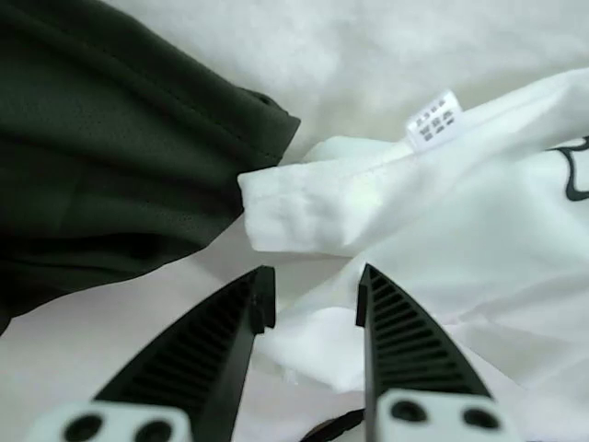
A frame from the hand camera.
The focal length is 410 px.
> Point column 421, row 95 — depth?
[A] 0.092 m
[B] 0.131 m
B
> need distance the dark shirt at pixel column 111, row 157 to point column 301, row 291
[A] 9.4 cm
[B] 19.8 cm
A
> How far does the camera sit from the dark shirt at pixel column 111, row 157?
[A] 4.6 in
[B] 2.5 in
A
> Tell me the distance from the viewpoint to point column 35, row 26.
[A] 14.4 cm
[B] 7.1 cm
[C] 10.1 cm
C
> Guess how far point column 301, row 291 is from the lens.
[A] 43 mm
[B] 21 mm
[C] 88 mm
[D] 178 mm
D
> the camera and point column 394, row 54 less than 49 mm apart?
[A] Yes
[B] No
B
